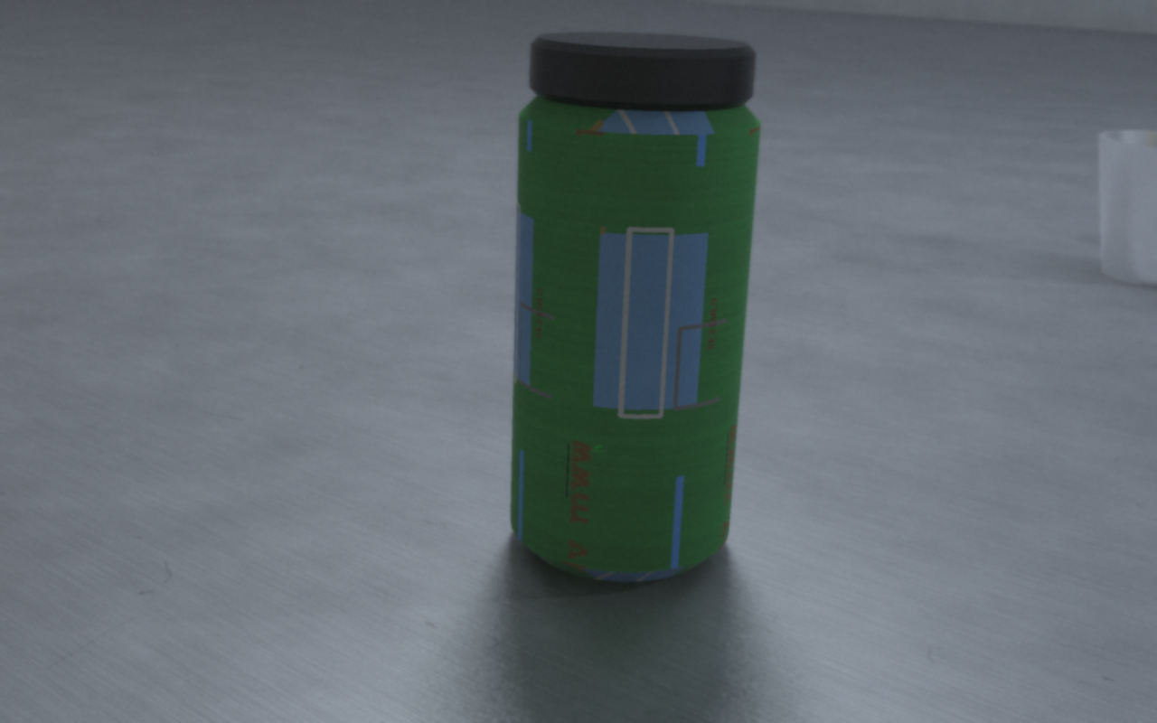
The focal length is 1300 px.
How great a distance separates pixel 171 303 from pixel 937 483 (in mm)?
362

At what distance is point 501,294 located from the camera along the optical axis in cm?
64.3

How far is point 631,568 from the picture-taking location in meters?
0.350

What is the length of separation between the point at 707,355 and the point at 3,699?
0.614ft

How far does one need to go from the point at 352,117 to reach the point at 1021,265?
703 millimetres

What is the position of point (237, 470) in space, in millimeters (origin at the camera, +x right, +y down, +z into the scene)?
(-111, 36, 422)

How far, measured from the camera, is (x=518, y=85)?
1.563 m

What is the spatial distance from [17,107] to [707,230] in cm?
108.0

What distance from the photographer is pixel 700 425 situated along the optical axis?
1.129 ft

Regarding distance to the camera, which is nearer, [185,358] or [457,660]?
[457,660]

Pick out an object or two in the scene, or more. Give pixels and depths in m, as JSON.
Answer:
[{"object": "jar", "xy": [631, 298], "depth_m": 0.327}]

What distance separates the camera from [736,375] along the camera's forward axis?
353 mm

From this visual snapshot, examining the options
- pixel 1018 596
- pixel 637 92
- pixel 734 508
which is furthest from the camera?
pixel 734 508

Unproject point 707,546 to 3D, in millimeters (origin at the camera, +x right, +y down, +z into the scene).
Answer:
(36, 51, 360)

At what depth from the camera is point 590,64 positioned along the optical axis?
31.5 cm

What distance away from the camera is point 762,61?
2026 millimetres

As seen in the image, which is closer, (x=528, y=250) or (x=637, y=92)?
(x=637, y=92)

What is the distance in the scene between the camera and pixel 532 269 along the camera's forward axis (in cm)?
33.9
